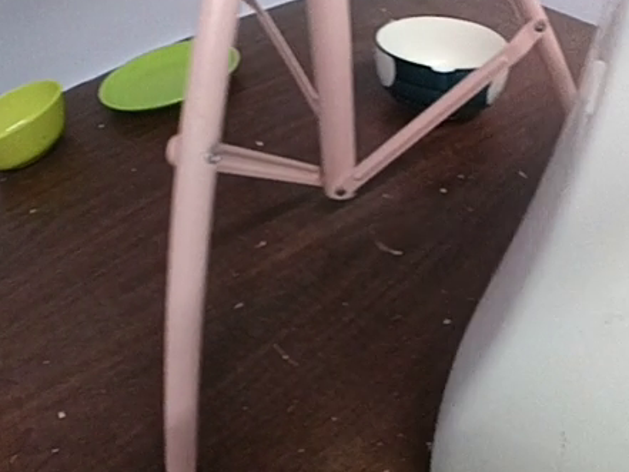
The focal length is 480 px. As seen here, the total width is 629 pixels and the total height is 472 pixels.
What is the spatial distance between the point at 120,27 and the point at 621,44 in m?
0.605

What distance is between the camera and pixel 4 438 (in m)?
0.217

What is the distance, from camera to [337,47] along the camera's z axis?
0.216 metres

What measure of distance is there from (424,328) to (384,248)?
2.44 inches

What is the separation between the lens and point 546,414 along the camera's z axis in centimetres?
12.5

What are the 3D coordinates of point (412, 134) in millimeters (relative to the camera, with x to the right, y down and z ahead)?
(53, -55, 251)

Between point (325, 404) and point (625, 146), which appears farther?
point (325, 404)

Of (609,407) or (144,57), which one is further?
(144,57)

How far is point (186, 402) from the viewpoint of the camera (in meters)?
0.168

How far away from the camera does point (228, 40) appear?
0.138m

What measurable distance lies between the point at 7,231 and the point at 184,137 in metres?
0.292

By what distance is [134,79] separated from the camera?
0.481m

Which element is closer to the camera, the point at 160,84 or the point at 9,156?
the point at 9,156

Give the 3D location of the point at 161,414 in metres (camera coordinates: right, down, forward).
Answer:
(-0.079, 0.091, 0.226)

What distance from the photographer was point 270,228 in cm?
31.3

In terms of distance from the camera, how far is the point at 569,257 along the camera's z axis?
0.101 m

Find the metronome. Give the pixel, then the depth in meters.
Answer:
(611,238), 0.093 meters

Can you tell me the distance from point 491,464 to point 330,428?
87mm
